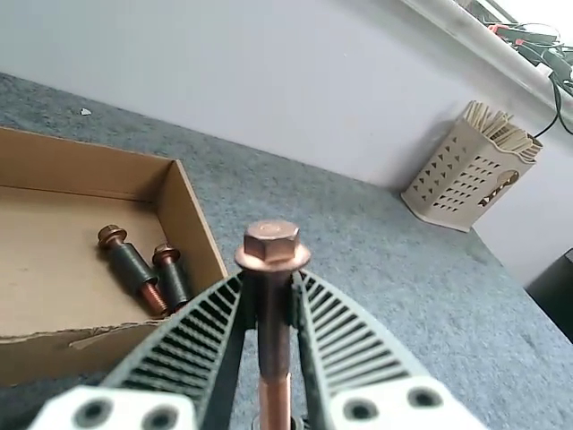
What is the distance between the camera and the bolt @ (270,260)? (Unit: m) about 0.115 metres
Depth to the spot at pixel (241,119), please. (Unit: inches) about 19.8 inches
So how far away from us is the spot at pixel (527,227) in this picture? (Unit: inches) about 33.7 inches
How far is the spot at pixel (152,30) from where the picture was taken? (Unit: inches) about 15.8 inches
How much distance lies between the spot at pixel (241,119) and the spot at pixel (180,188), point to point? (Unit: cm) about 22.0 centimetres
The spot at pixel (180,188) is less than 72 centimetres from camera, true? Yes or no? yes
